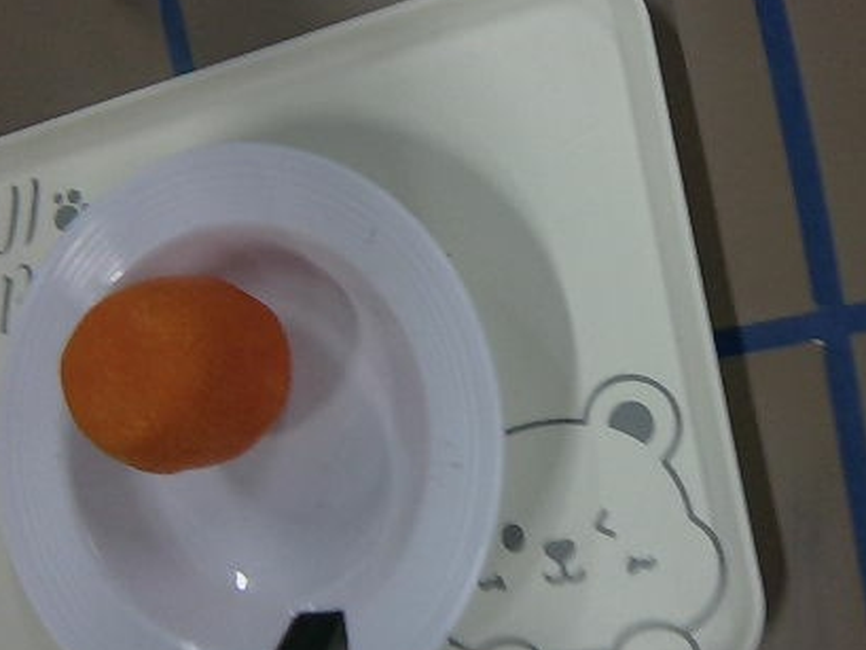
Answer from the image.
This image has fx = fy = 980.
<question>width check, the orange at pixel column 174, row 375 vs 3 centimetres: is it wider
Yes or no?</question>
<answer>yes</answer>
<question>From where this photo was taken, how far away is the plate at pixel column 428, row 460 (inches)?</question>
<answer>~14 inches</answer>
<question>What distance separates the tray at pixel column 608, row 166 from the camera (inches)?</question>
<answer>~14 inches</answer>
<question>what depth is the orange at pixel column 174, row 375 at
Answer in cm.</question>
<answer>~33 centimetres</answer>
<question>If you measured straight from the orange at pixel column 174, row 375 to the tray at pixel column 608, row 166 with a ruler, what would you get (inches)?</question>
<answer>~7 inches</answer>
